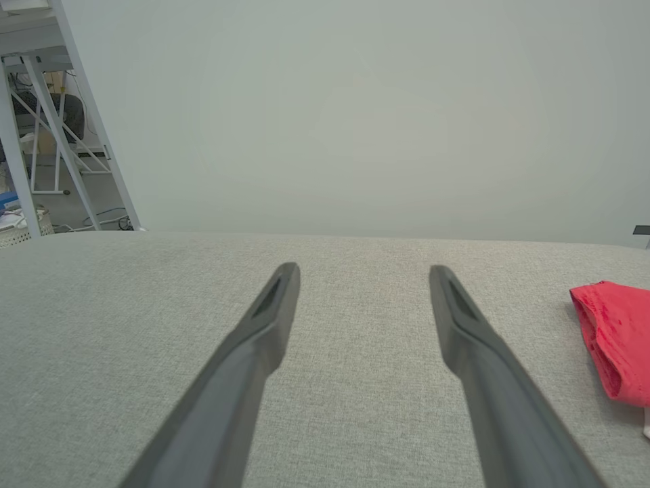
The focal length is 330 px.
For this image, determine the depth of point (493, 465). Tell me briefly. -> Judging by eye, point (493, 465) is 0.059 metres from the camera.
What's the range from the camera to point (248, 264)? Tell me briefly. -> The camera sees point (248, 264) at a depth of 0.423 metres.
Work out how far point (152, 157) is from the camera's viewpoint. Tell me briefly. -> The z-distance from the camera to point (152, 157) is 0.790 metres.
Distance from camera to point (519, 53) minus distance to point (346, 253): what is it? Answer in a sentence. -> Measured from the camera, point (519, 53) sits behind point (346, 253) by 0.072 metres.
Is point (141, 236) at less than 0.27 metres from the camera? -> no
